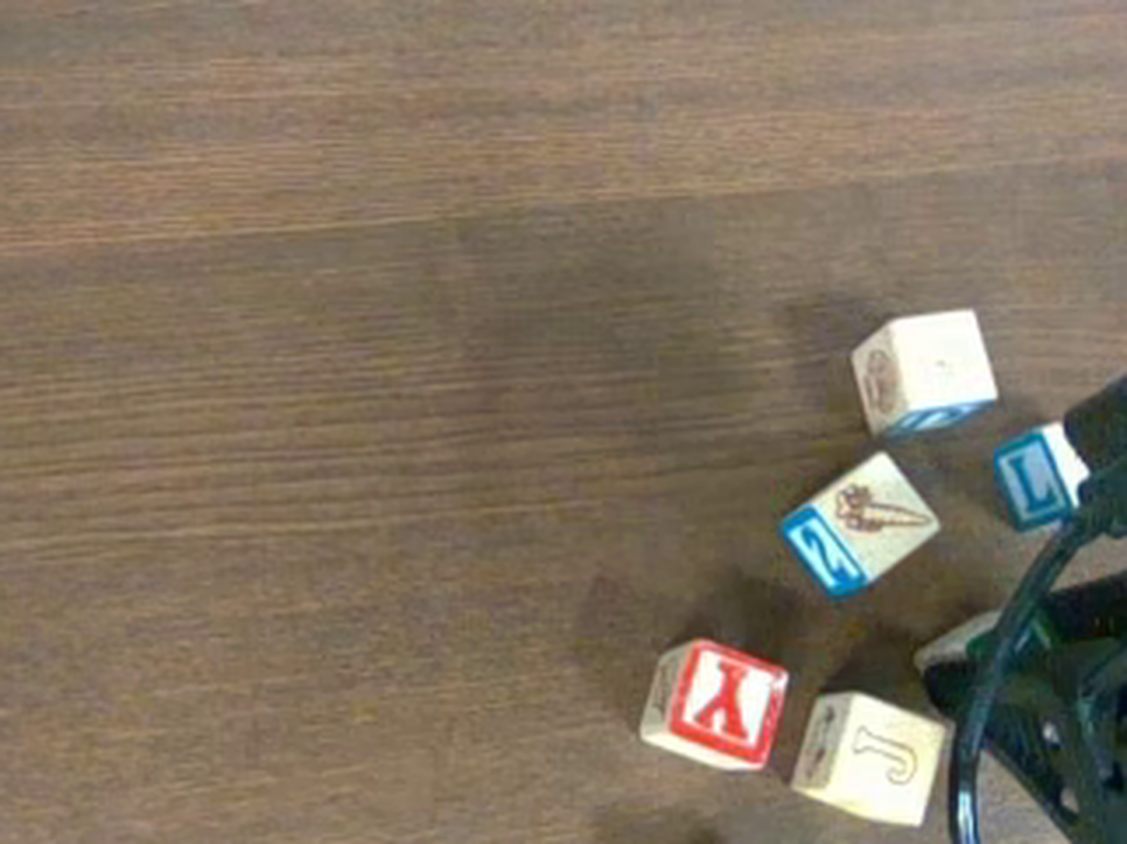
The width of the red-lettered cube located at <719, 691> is 3.6 cm.
